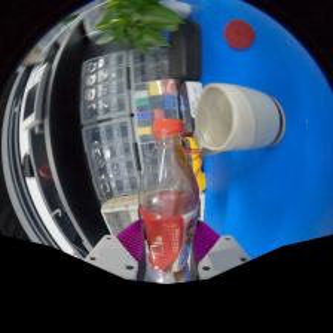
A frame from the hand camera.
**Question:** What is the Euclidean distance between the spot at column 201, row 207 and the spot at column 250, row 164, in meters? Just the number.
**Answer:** 0.270

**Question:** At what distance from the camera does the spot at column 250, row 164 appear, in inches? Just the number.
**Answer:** 7.6

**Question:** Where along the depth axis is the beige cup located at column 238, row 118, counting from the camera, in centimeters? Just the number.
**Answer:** 8.9

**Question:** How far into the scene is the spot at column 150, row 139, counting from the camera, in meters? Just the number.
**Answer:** 0.368

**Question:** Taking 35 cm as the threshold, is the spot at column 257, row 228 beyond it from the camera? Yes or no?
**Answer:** no

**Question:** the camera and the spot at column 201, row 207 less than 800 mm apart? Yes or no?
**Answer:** yes

